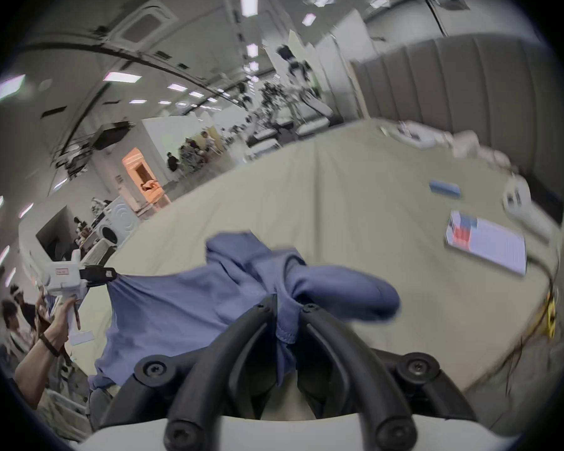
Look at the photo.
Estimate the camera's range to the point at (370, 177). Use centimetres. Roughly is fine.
37

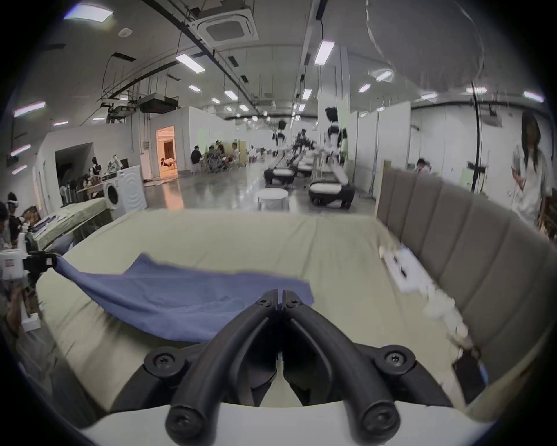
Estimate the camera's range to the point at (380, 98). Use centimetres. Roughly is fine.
516

